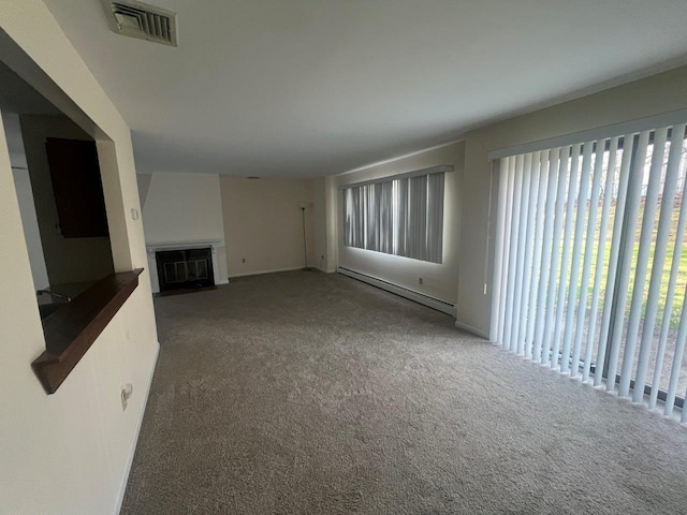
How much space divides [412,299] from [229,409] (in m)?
3.08

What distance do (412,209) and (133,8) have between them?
364 cm

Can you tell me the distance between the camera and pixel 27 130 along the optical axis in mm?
2088

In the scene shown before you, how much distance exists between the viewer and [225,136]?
296 centimetres

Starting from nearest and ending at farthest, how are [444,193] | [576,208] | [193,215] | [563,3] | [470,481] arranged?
[563,3] < [470,481] < [576,208] < [444,193] < [193,215]

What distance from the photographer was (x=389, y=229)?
15.8ft

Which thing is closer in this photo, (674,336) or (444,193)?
(674,336)

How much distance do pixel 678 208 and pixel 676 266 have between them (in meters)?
0.35

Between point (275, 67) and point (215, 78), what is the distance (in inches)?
15.8

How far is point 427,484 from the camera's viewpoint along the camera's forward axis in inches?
58.3

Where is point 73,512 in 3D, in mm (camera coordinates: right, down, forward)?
(-908, 858, 978)

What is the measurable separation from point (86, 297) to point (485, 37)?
2.41 m

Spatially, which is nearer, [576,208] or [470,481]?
[470,481]

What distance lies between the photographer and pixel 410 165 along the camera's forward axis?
14.3 ft

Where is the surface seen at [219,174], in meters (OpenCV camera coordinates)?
(-2.45, -1.65, 5.75)

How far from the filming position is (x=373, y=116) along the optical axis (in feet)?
8.02

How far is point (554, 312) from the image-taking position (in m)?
2.45

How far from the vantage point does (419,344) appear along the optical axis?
302 cm

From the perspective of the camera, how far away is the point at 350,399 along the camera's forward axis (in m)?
2.16

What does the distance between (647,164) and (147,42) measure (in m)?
2.94

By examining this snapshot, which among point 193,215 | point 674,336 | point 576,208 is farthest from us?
point 193,215

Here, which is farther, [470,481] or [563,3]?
[470,481]

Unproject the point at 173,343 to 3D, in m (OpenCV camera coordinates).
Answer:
(-1.83, 0.93, 3.13)
